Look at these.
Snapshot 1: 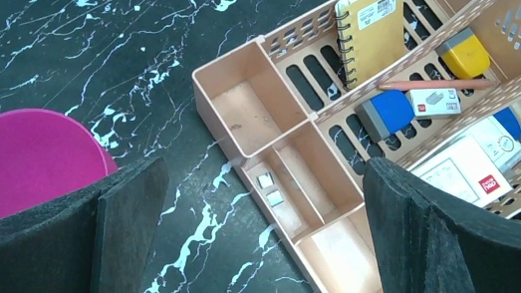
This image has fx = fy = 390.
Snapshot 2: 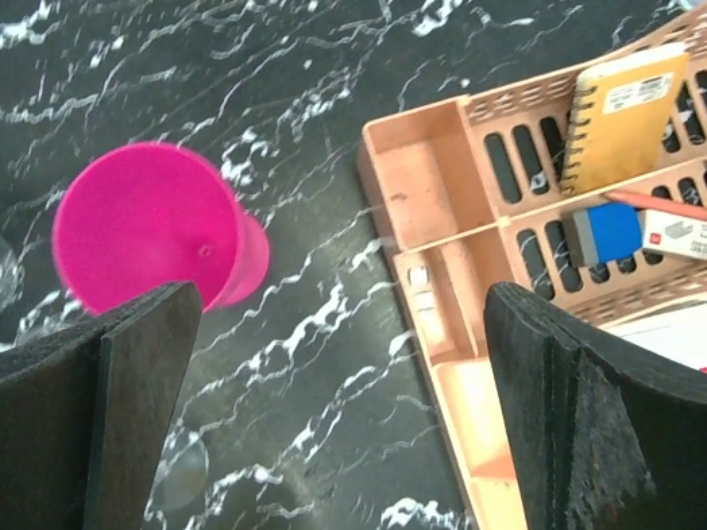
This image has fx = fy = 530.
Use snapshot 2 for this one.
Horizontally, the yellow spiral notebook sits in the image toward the right.
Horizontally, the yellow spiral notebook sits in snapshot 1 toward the right.
